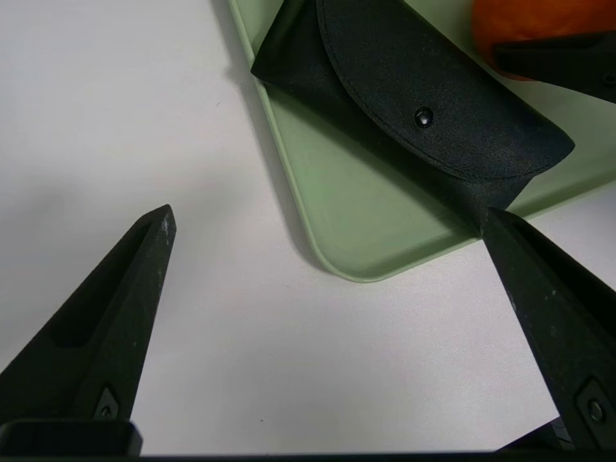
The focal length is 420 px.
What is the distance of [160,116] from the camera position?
0.214 m

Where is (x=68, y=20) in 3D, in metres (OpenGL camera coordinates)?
(-0.119, 0.105, -0.202)

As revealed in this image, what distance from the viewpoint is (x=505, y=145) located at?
215 mm

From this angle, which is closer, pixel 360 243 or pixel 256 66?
pixel 256 66

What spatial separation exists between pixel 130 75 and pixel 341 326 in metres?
0.178

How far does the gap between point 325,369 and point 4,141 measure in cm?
20.6

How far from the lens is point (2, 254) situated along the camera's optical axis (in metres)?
0.198

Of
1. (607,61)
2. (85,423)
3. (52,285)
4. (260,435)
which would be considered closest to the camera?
(85,423)

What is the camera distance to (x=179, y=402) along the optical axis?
22.0 cm

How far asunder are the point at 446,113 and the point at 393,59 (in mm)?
37

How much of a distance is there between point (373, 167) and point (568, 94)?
14.5cm

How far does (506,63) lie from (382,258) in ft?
0.398

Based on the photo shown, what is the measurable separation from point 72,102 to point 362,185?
158 millimetres

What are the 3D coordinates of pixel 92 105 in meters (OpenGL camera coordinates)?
(-0.109, 0.063, -0.206)

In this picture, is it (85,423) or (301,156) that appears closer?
(85,423)

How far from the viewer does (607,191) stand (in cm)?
28.5

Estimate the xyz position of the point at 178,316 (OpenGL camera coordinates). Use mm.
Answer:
(-69, -45, -219)

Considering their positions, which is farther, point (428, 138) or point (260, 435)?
point (260, 435)

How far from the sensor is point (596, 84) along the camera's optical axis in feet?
0.600

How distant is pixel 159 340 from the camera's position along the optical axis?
8.54 inches

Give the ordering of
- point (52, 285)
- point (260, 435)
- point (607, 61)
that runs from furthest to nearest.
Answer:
point (260, 435) → point (52, 285) → point (607, 61)

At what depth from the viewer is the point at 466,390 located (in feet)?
0.864

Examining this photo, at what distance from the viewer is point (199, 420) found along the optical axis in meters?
0.223
